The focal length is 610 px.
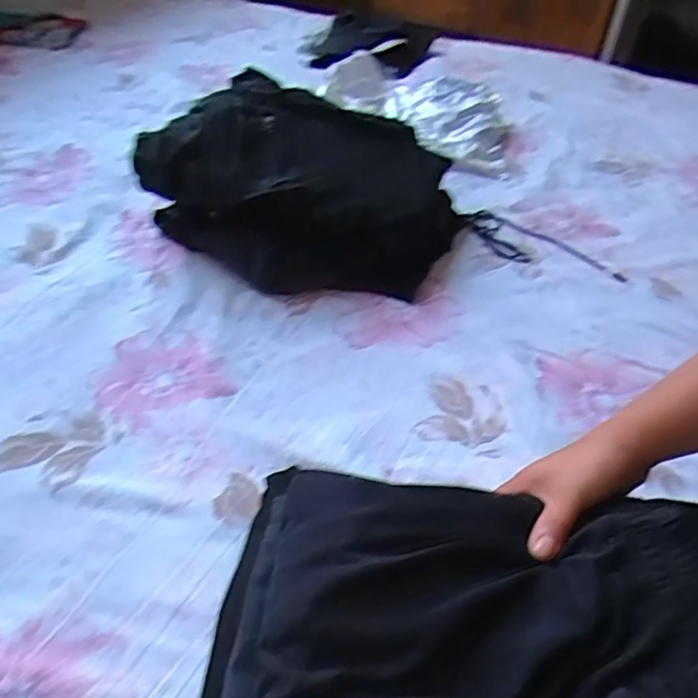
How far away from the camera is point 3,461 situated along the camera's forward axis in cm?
58.2

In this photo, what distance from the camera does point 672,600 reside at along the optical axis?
38.9cm

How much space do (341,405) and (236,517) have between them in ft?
0.574

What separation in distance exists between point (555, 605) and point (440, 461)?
0.777 ft

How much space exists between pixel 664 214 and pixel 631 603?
793 mm

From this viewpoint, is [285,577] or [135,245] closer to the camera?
[285,577]

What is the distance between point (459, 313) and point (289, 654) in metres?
0.510

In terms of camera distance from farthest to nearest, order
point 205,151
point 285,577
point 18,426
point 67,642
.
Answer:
point 205,151
point 18,426
point 67,642
point 285,577

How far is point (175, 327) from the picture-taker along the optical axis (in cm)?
74.7

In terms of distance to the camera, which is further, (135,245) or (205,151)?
(135,245)

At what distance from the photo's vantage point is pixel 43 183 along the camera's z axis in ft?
3.216

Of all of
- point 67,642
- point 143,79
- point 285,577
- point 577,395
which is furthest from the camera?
point 143,79

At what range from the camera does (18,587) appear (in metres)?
0.507

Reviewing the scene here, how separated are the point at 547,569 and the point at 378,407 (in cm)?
29.1

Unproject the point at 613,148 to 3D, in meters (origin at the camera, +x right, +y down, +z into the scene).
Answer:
(0.499, -0.377, 1.198)

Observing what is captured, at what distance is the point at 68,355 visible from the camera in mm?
693

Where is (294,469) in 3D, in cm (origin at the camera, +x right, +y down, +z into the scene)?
(-5.1, 11.3, 56.9)

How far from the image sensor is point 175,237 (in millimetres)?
863

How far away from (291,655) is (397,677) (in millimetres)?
67

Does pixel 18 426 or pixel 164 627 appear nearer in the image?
pixel 164 627

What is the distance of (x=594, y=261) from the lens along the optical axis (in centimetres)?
90.0

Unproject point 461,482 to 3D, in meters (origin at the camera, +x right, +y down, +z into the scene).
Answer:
(0.111, 0.132, 0.603)

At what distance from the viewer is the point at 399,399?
2.238ft
